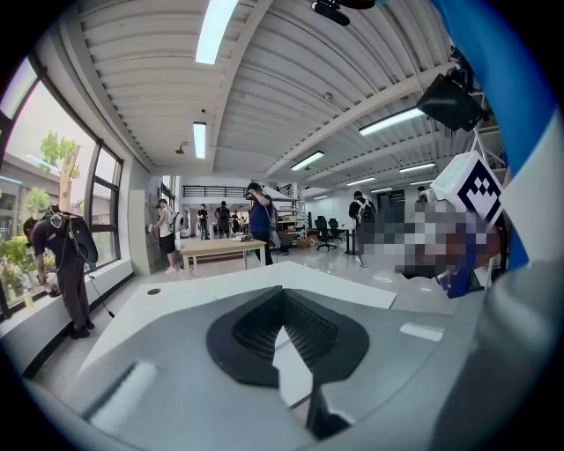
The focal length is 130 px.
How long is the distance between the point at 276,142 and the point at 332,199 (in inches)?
138.39

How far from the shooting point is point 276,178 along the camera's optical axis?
4984mm

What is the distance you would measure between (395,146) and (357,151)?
1066 millimetres

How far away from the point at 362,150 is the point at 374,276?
10.858 ft

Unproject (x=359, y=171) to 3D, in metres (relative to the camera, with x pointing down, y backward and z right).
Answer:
(-2.150, -4.730, 3.191)

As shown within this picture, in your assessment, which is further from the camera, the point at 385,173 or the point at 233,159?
the point at 385,173

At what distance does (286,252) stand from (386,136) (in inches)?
169.85

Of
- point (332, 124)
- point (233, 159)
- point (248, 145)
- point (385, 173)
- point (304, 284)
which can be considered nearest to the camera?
point (304, 284)

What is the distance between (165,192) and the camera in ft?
14.756

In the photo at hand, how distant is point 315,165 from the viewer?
14.324 ft

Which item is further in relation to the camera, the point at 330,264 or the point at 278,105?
the point at 330,264

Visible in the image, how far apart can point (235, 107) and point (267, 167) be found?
109.13 inches

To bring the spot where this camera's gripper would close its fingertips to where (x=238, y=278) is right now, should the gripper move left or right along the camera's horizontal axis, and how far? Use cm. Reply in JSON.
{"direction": "left", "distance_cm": 19.8}

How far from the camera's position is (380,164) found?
3.892 meters

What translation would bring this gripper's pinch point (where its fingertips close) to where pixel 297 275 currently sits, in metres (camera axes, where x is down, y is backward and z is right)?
(0.185, -0.481, 0.070)

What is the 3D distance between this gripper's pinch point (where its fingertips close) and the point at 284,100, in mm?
2510

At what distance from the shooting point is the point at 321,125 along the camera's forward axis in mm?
2263

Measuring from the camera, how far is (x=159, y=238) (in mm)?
2735

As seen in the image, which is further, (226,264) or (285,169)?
(285,169)

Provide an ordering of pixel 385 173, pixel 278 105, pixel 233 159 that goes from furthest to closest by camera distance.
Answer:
pixel 385 173 > pixel 233 159 > pixel 278 105

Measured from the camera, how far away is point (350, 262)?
305.4 cm

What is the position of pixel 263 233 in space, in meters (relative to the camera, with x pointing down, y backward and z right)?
(0.151, -2.026, -0.256)

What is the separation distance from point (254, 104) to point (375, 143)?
3069mm

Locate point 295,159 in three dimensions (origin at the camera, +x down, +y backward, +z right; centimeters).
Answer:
(-203.0, -392.9, 47.7)

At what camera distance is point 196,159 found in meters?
3.243

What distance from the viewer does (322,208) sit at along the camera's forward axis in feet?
18.400

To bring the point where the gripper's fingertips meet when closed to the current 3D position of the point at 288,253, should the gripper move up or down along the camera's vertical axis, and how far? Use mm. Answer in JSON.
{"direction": "down", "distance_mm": 883}
